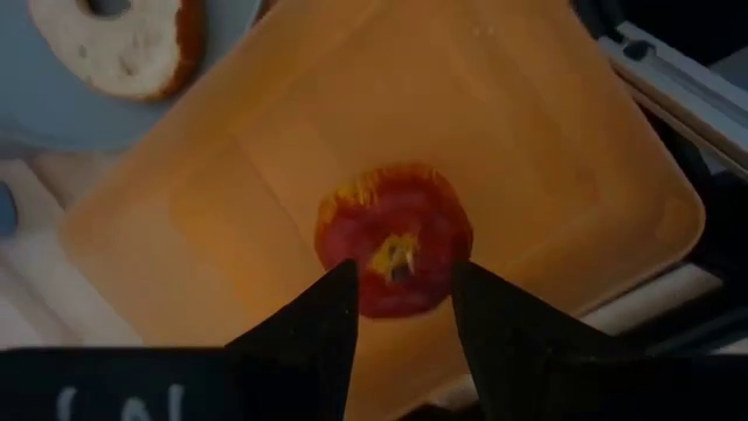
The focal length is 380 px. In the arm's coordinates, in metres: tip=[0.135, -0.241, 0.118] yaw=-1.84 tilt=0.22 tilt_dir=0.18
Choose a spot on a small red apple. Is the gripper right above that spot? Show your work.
Small red apple: pixel (395, 234)
Spot straight below the gripper: (412, 238)
Gap right in the picture ≈ -0.008 m
Gap up in the picture ≈ 0.002 m
Picture right, in the arm's axes = (cos(yaw), sin(yaw)) = (cos(-1.84), sin(-1.84)) = (-0.266, -0.964)
Picture up, in the arm's axes = (-sin(yaw), cos(yaw)) = (0.964, -0.266)
Move = gap right · picture right + gap up · picture up = -0.008 · (-0.266, -0.964) + 0.002 · (0.964, -0.266) = (0.004, 0.007) m
Target = tip + move = (0.135, -0.241) + (0.004, 0.007) = (0.139, -0.234) m
Length of the move = √(0.004² + 0.007²) = 0.008 m
Lined up (within 0.02 m)? 0.008 < 0.02, so yes
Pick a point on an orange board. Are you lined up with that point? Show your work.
Orange board: pixel (527, 152)
Spot straight below the gripper: (412, 238)
Gap right in the picture ≈ 0.067 m
Gap up in the picture ≈ 0.038 m
Picture right, in the arm's axes = (cos(yaw), sin(yaw)) = (cos(-1.84), sin(-1.84)) = (-0.266, -0.964)
Picture up, in the arm's axes = (-sin(yaw), cos(yaw)) = (0.964, -0.266)
Move = gap right · picture right + gap up · picture up = 0.067 · (-0.266, -0.964) + 0.038 · (0.964, -0.266) = (0.019, -0.075) m
Target = tip + move = (0.135, -0.241) + (0.019, -0.075) = (0.154, -0.316) m
Length of the move = √(0.019² + (-0.075)²) = 0.077 m
Lined up (within 0.02 m)? 0.077 ≥ 0.02, so no
